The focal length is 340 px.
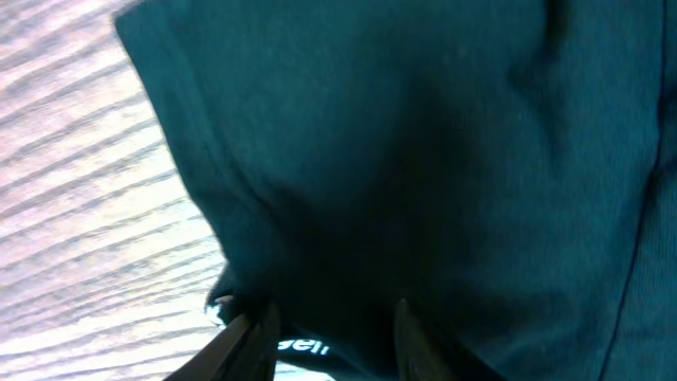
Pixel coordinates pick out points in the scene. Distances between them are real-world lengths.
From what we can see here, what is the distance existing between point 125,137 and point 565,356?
175 mm

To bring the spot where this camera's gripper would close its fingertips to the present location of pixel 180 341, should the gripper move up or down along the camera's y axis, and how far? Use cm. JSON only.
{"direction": "down", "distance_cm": 2.8}

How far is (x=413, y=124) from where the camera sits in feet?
0.36

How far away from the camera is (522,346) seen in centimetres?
11.7

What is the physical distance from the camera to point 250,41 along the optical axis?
0.11 metres

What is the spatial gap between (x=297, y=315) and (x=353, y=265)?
0.03 meters

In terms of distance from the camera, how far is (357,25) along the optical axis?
10.6 centimetres

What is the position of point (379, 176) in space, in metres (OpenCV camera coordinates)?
(0.015, -0.004, 0.116)

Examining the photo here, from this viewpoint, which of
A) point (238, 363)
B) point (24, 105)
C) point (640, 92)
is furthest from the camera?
point (24, 105)

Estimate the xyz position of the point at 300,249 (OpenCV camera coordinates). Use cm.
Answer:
(-1.2, 2.1, 12.2)

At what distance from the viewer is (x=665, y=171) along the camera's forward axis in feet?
0.34

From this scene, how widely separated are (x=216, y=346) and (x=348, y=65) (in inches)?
3.42

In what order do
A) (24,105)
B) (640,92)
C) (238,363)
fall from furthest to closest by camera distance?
1. (24,105)
2. (640,92)
3. (238,363)

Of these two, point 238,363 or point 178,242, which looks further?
point 178,242

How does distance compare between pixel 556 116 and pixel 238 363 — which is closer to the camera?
pixel 238 363

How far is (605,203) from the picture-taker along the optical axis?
10.7 cm

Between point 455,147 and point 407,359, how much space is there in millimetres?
65

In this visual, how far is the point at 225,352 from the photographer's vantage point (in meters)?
0.06

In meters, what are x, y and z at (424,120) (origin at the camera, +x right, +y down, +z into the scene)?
(0.029, -0.022, 0.110)

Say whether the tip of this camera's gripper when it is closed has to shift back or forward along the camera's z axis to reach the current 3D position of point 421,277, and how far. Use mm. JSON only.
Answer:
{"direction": "forward", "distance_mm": 24}

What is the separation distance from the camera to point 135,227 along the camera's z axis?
0.433 feet

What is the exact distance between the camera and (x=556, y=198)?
10.8 cm

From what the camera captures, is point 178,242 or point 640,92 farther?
point 178,242

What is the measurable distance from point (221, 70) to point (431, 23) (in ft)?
0.22

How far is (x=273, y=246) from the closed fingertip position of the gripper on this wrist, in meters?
0.04

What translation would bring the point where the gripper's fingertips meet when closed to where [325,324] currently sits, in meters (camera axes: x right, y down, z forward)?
(-0.003, 0.013, 0.028)

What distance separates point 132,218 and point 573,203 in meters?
0.16
